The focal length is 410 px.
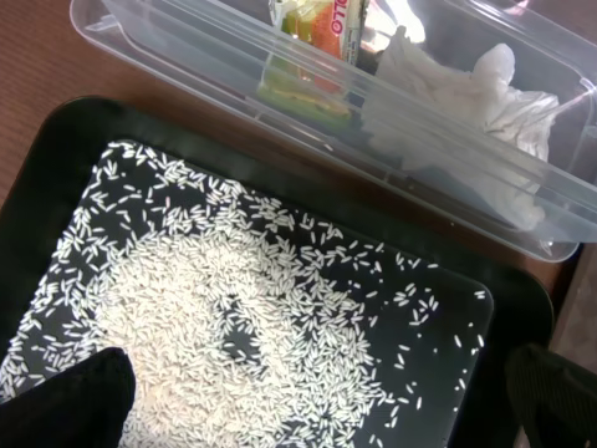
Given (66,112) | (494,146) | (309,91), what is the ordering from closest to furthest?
(494,146) < (66,112) < (309,91)

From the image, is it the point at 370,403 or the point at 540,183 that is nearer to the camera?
the point at 540,183

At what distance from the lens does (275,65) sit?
0.165m

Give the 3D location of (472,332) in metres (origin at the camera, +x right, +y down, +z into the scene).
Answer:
(0.103, 0.064, 0.234)

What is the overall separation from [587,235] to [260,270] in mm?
172

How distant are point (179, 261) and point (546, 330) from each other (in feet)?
0.659

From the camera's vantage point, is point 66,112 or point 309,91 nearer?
point 66,112

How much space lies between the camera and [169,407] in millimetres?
223

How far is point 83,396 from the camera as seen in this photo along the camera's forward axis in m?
0.078

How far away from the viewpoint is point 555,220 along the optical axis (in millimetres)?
205

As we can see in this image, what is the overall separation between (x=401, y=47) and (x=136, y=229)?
7.11 inches

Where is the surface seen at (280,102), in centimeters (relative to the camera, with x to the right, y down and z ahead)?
(-1.0, -6.9, 23.2)

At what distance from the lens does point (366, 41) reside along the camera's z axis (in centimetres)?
24.1

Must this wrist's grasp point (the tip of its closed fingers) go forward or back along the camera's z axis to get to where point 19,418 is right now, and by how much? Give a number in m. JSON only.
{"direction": "back", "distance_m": 0.031}

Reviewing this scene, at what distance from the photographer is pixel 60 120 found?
19.9 cm

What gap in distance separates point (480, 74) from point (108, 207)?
21.6 centimetres

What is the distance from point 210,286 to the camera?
0.753 ft

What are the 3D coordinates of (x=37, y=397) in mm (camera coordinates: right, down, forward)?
(-44, 29, 70)

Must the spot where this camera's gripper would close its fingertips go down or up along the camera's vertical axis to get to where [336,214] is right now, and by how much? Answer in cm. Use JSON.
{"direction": "up", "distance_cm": 3.9}

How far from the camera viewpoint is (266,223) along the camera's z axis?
0.766 feet

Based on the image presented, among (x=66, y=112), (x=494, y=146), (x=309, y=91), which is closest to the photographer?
(x=494, y=146)

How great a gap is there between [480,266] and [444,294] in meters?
0.026

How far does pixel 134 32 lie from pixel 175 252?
12.9cm

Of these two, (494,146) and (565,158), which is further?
(565,158)

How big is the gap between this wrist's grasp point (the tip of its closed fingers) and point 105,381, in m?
0.045

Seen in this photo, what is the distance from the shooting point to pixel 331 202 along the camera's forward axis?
227 millimetres

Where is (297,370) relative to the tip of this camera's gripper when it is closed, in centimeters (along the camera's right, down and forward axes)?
(-0.4, 4.8, 13.2)
